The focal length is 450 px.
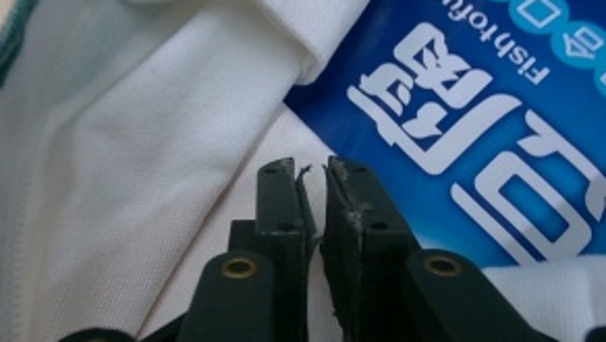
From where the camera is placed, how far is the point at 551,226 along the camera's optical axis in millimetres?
127

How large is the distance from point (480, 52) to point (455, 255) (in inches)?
3.30

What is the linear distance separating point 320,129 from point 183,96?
0.132 feet

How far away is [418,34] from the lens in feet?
0.46

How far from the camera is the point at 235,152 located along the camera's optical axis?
0.399 ft

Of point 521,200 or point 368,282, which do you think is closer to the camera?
point 368,282

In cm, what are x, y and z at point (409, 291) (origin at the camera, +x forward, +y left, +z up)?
(6.9, -1.6, -1.8)

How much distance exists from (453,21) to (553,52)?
3.0 cm

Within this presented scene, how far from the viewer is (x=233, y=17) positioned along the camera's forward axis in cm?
14.3

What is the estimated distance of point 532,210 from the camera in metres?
0.13

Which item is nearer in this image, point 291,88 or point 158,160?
point 158,160

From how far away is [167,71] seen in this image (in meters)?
0.14

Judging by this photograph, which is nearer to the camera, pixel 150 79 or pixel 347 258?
pixel 347 258

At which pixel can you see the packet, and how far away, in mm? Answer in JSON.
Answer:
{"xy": [501, 92], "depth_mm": 133}

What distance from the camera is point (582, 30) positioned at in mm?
137

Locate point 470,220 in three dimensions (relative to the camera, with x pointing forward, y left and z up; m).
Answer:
(0.127, -0.046, -0.014)

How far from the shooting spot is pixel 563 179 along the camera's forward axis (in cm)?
12.9

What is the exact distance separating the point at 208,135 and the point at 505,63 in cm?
8.9

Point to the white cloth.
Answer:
(148,123)
